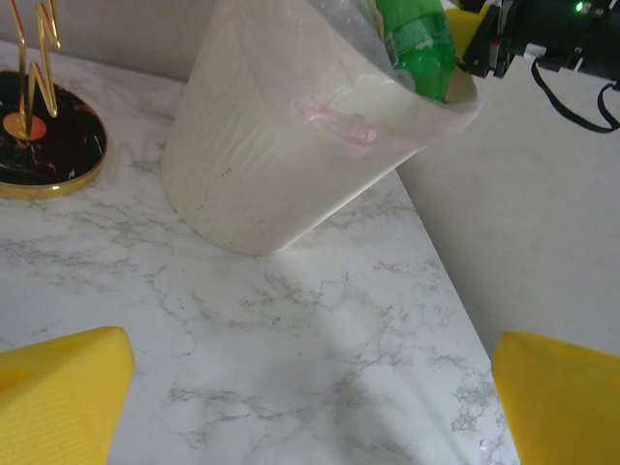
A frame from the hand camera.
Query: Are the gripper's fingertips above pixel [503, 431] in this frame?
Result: Yes.
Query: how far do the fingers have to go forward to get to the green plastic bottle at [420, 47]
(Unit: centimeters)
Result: Still 33.1 centimeters.
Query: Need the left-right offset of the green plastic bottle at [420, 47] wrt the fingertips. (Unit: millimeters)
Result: It comes to 100 millimeters to the right.
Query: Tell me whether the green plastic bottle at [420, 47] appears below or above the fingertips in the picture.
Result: The green plastic bottle at [420, 47] appears above the fingertips in the picture.
